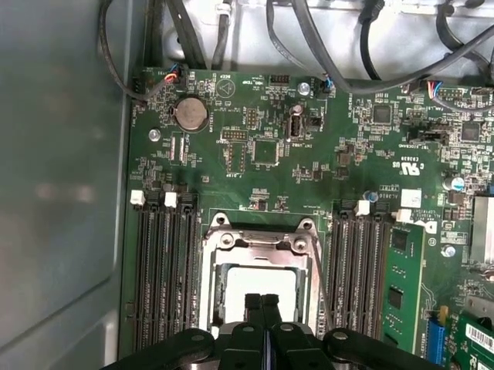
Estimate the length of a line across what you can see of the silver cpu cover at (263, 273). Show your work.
True size: about 7.5 cm
Edges: (202, 271), (318, 275)
Size in pixels = sqrt((318 - 202)^2 + (275 - 271)^2) = 116 px
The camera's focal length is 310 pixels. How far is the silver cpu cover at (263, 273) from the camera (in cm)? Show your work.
Depth = focal length * true size / size in pixels = 310 * 7.5 / 116 = 20.0 cm
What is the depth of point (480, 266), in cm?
19.7
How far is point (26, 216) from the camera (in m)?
0.114
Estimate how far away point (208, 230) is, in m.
0.199
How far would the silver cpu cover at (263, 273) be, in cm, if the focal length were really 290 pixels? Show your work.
Depth = focal length * true size / size in pixels = 290 * 7.5 / 116 = 18.8 cm
